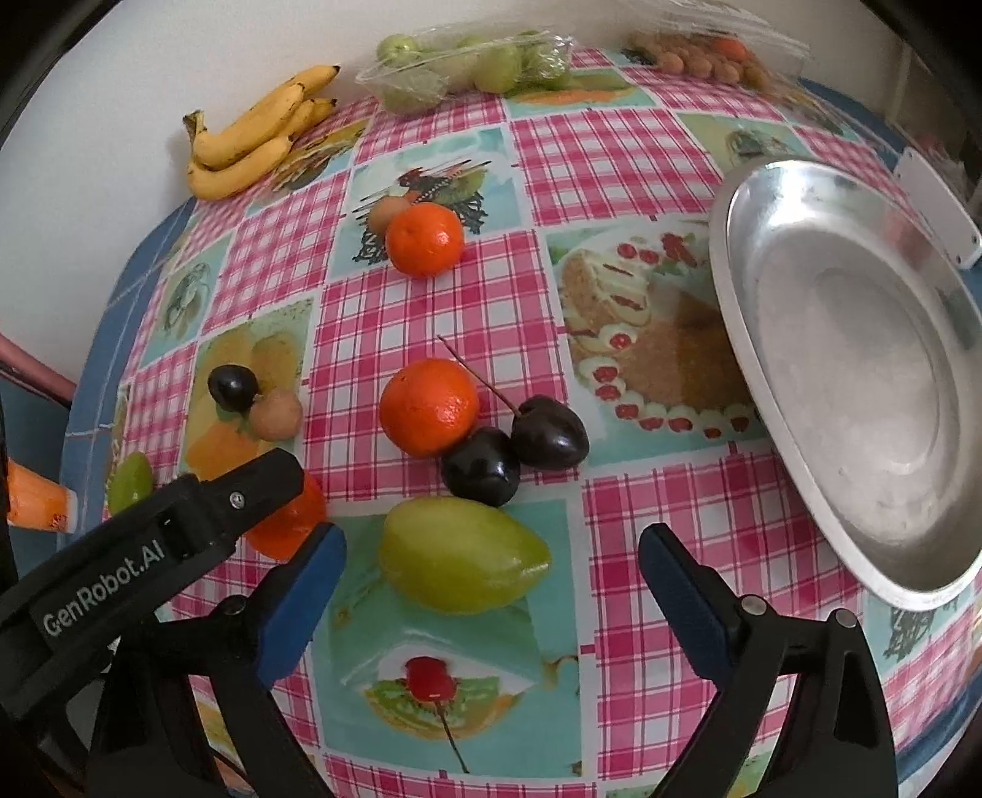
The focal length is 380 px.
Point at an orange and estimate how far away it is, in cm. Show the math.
Location: (428, 408)
Edge pixels: (385, 434), (471, 378)
Span in pixels = sqrt((471 - 385)^2 + (434 - 378)^2) = 103 px
Real span ≈ 3.6 cm
Distance = focal length * real span / span in pixels = 380 * 3.6 / 103 = 13.3 cm
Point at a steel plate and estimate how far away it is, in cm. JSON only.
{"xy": [792, 256], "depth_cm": 13.3}
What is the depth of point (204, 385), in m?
0.200
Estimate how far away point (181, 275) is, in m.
0.265
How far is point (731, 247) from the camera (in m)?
0.117
